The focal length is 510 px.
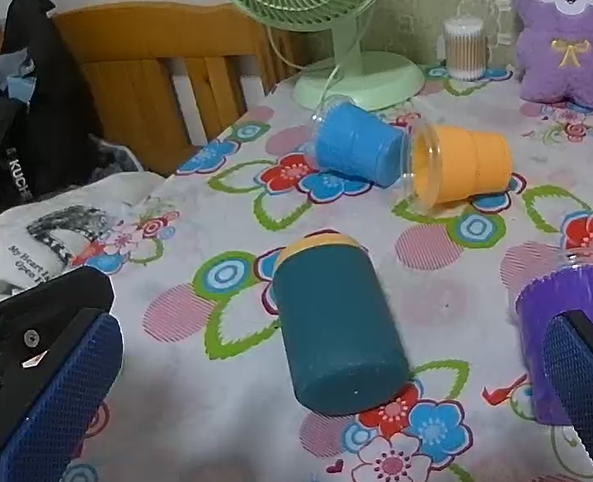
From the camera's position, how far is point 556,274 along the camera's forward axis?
0.824 ft

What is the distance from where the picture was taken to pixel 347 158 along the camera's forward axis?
45.5cm

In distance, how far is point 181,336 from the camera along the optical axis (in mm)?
364

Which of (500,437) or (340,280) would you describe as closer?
(500,437)

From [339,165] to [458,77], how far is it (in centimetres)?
28.2

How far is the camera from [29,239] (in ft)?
2.008

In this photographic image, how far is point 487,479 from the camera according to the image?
0.775 ft

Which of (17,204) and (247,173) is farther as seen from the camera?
(17,204)

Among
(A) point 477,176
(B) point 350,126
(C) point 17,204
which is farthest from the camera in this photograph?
(C) point 17,204

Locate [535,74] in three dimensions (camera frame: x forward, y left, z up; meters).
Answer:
(0.521, -0.278, 0.188)

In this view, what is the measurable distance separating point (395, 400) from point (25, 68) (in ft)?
3.385

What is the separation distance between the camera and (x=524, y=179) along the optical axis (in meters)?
0.432

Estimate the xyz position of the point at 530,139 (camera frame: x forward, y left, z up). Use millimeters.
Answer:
(481, -244, 101)

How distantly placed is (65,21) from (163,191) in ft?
2.186

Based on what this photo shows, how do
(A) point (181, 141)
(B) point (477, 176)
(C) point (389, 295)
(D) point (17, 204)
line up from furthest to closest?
(A) point (181, 141), (D) point (17, 204), (B) point (477, 176), (C) point (389, 295)

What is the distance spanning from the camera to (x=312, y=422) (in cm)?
29.0

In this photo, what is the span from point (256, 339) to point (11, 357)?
0.240 metres

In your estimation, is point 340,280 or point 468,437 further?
point 340,280

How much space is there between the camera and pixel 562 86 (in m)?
0.506

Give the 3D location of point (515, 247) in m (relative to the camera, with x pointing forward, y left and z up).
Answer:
(0.368, -0.168, -0.008)

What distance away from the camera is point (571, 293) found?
0.240 meters

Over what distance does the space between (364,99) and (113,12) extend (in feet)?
1.861

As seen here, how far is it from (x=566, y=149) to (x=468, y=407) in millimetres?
310
